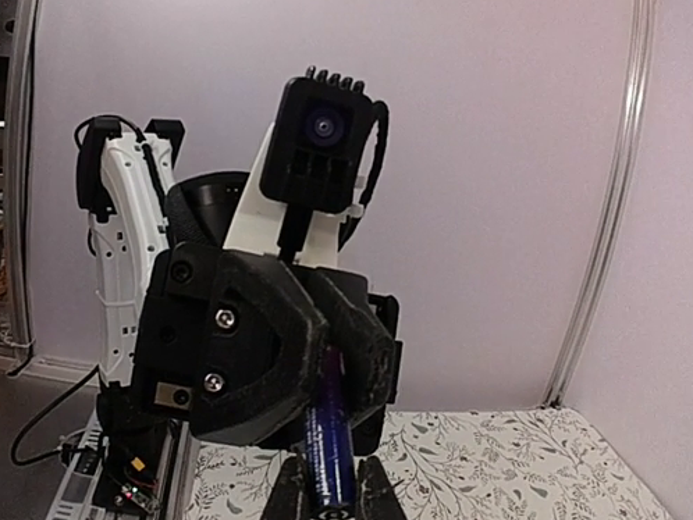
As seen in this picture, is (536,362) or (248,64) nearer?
(248,64)

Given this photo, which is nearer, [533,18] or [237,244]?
[237,244]

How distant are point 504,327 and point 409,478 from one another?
1.165ft

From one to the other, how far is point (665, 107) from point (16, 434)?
1156 mm

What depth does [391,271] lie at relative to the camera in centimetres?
77.5

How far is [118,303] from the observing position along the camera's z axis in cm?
45.6

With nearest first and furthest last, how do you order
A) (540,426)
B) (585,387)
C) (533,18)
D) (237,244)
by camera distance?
(237,244) < (533,18) < (540,426) < (585,387)

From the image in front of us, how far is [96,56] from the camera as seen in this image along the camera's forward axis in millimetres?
582

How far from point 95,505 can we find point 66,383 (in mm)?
279

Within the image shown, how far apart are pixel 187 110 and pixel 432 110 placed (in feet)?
1.210

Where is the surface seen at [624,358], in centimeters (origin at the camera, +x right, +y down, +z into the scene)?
(50.1, 18.2, 74.8)

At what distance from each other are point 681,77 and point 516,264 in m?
0.453

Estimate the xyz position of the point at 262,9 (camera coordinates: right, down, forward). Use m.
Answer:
(-0.119, -0.358, 0.606)

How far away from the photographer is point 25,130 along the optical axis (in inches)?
22.75

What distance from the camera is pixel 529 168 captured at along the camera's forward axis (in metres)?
0.759

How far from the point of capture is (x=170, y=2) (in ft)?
1.894

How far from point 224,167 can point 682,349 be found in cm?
77.0

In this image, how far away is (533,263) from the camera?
820mm

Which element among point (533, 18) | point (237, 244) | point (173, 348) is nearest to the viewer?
point (173, 348)

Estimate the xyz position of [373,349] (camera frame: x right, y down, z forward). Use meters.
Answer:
(0.006, 0.020, 0.102)

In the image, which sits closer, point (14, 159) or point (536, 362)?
point (14, 159)

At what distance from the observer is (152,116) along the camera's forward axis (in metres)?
0.627

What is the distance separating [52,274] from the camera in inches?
26.40
